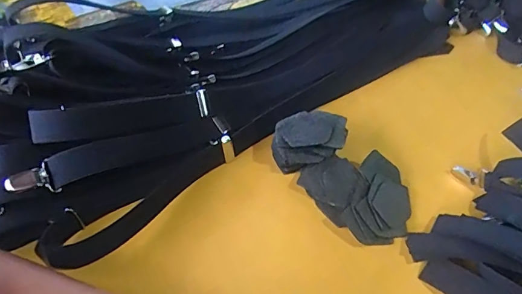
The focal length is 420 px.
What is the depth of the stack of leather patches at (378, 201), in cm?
37.6
